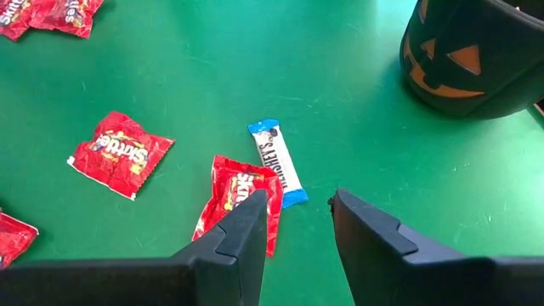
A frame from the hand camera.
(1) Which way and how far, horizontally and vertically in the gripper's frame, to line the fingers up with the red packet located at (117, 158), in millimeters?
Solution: Left by 167 millimeters / down by 44 millimeters.
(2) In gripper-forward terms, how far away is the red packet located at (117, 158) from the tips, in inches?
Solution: 6.1 inches.
